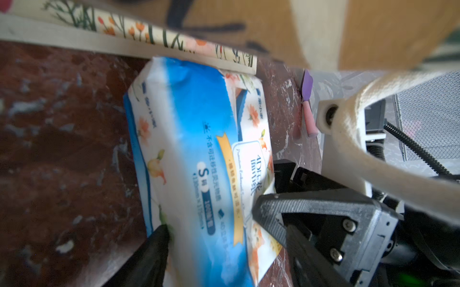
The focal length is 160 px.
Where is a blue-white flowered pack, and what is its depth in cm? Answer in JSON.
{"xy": [197, 110], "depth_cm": 8.0}
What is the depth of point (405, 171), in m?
0.068
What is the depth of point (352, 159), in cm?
8.7
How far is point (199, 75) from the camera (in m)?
0.084
